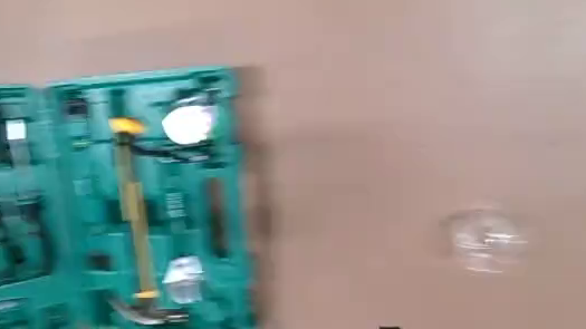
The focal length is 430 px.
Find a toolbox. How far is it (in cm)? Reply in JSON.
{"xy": [83, 210], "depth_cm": 55.9}
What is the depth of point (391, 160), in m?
0.484
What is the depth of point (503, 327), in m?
0.487
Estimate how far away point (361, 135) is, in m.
0.487
